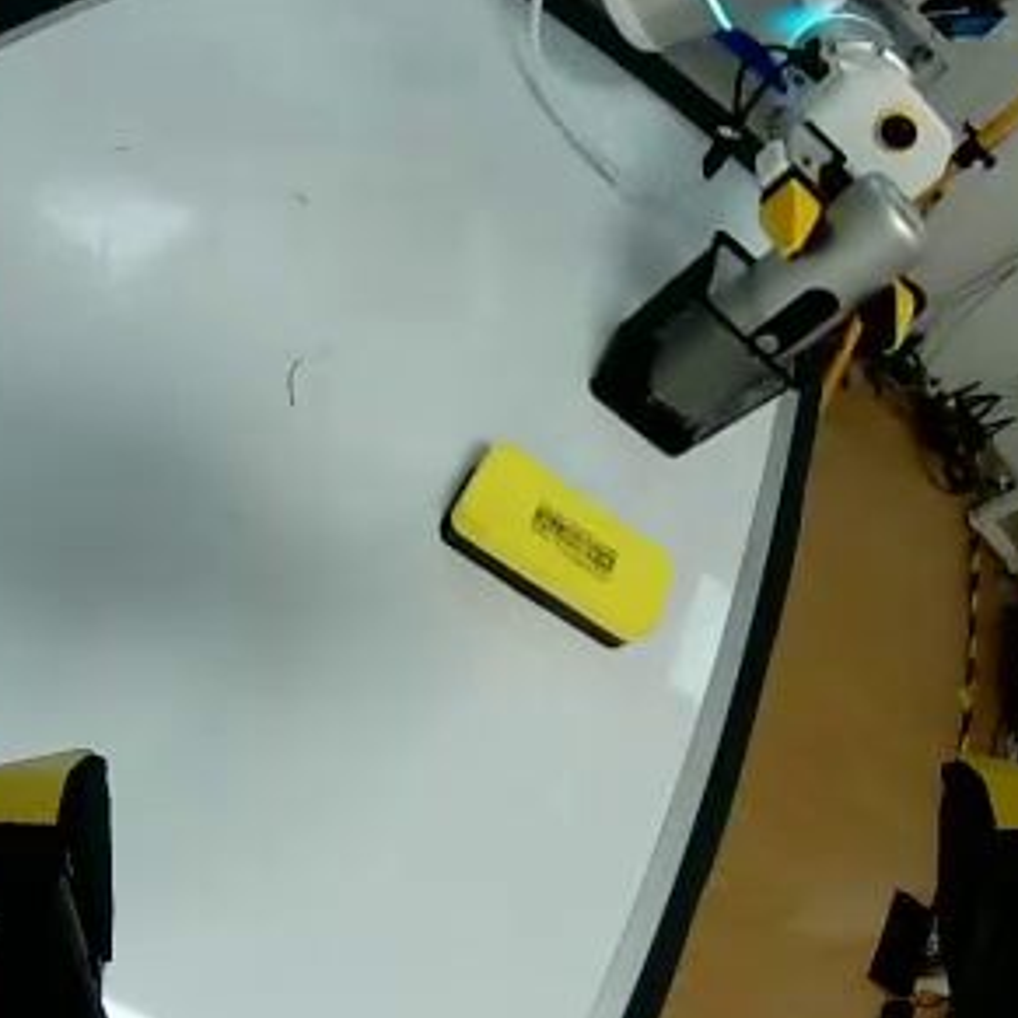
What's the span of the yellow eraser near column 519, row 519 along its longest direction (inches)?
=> That's around 4.4 inches.
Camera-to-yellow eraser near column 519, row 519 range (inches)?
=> Roughly 13.0 inches from the viewpoint.
